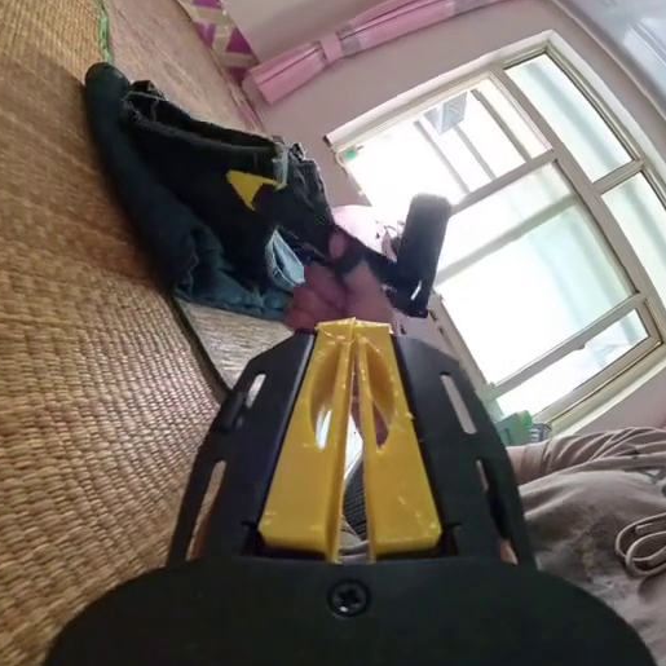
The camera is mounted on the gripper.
> Is it the case that the spot at pixel (106, 228) is closer to the camera than the spot at pixel (528, 419)?
yep
> Find the depth of the spot at pixel (366, 12). Roughly is fine.
about 6 ft
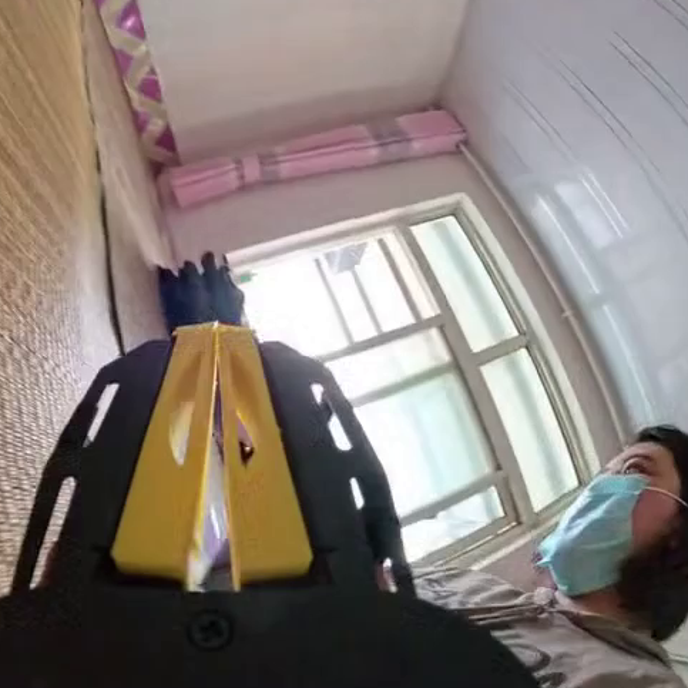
> Is it the case that the spot at pixel (561, 405) is closer to the camera than the spot at pixel (153, 73)?
nope
> Find the depth of the spot at pixel (512, 519). Roughly is fine.
about 8 ft
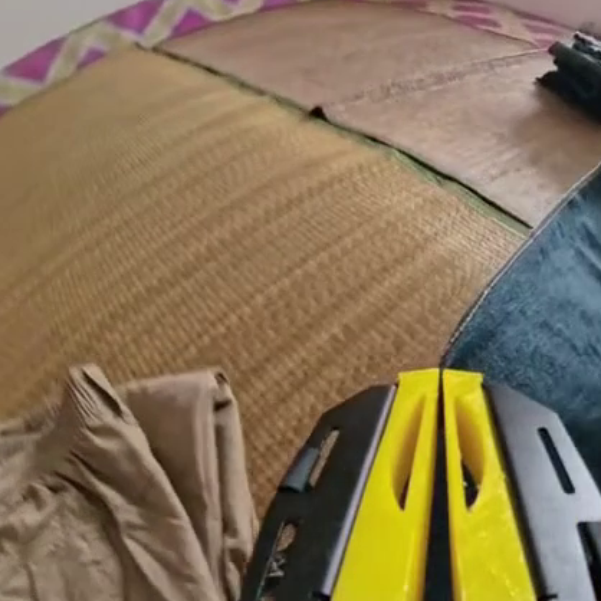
> Is it the case that the spot at pixel (401, 6) is closer to the camera than the spot at pixel (595, 148)?
nope
> Find the depth of the spot at pixel (85, 440). Roughly is fine.
about 1 ft
